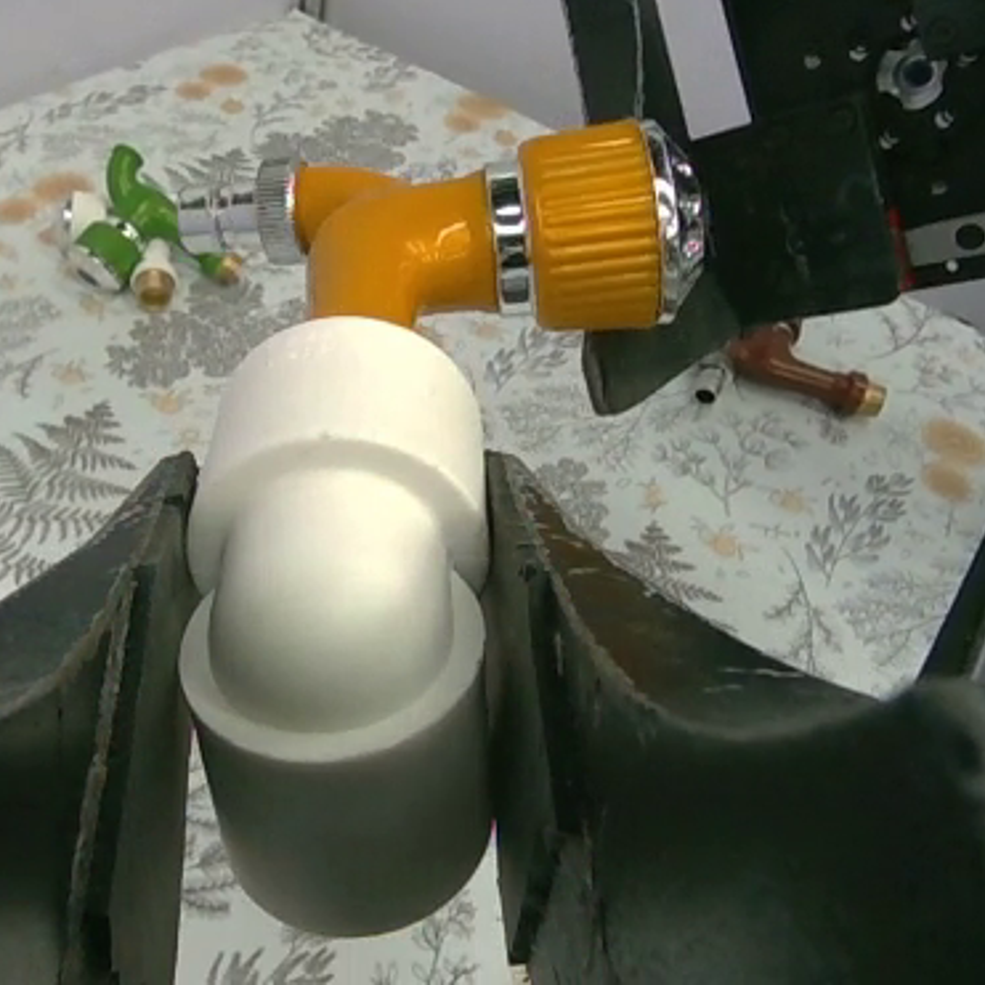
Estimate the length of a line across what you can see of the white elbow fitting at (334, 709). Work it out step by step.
True span ≈ 7.2 cm
Edges: (331, 319), (337, 933)
Span in the image = √((337 − 331)² + (933 − 319)²) = 614 px
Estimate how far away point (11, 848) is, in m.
0.055
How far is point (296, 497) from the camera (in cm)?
11.3
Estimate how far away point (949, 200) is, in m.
0.241
